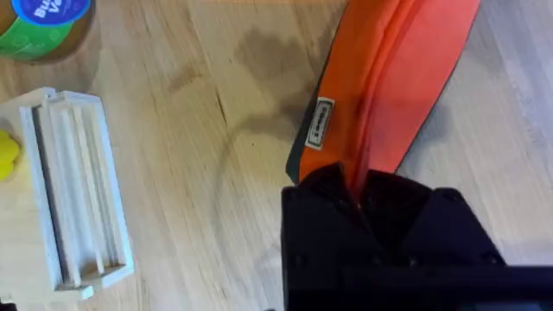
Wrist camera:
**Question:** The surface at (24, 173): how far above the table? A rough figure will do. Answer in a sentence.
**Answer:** Its height is 6 centimeters.

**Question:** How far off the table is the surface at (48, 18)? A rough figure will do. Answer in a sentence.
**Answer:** Its height is 5 centimeters.

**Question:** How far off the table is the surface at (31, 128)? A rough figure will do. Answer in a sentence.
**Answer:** Its height is 5 centimeters.

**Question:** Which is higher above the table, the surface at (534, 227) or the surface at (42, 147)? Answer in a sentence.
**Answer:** It's the surface at (42, 147).

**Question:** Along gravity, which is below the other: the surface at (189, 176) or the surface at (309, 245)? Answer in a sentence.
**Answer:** The surface at (189, 176) is lower.

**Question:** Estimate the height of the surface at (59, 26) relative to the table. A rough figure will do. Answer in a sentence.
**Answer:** Its height is 4 centimeters.

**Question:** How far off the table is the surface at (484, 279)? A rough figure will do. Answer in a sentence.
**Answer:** It's 20 centimeters up.

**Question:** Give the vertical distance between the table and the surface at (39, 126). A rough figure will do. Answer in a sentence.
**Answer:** It's 5 centimeters up.

